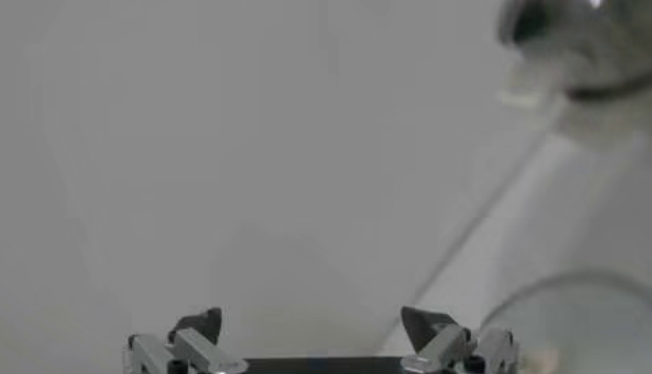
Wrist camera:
(1) how far between the spot @ x=611, y=350 and point x=583, y=342
Solution: 3.1 centimetres.
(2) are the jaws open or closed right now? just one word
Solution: open
(3) How much distance separates the camera from the spot @ x=611, y=350?
Solution: 40.7 centimetres.
(4) What is the depth value of point x=83, y=104?
Solution: 69.7 centimetres.
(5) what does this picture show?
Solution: a robot gripper in front of a mostly plain grey background, with a blurry pale and dark object at the top right and a round-rimmed, see-through looking thing at the bottom right.
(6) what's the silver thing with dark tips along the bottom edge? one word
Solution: gripper
